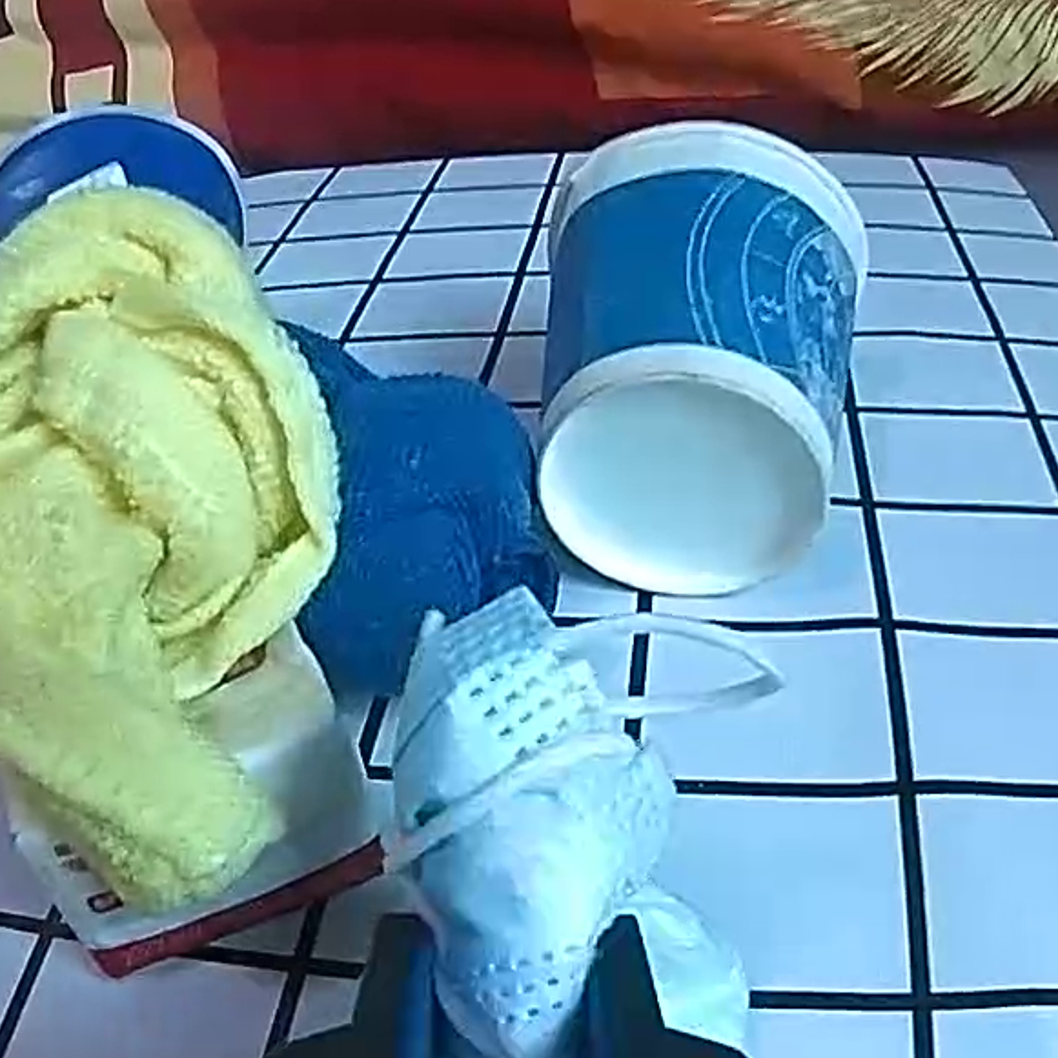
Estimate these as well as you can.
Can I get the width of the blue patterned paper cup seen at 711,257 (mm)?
56 mm
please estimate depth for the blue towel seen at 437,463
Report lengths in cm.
18.1 cm
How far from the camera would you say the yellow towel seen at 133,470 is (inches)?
5.7 in
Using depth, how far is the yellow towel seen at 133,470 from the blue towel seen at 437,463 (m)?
0.054 m
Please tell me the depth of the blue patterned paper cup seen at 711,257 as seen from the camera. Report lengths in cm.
19.5 cm
